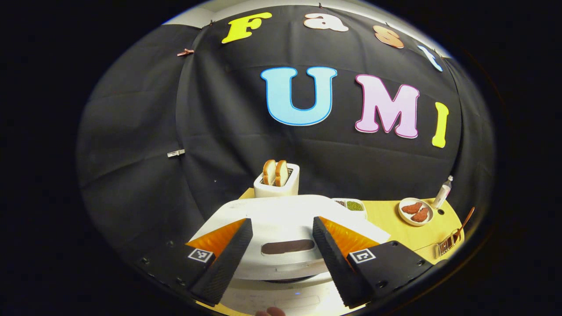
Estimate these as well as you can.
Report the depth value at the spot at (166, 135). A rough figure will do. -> 54 centimetres
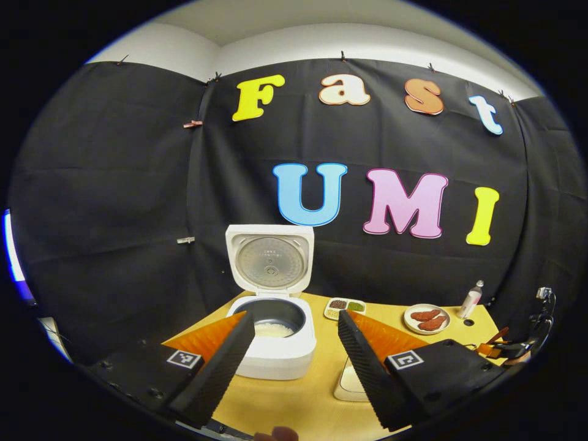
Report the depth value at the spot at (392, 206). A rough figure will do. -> 71 centimetres
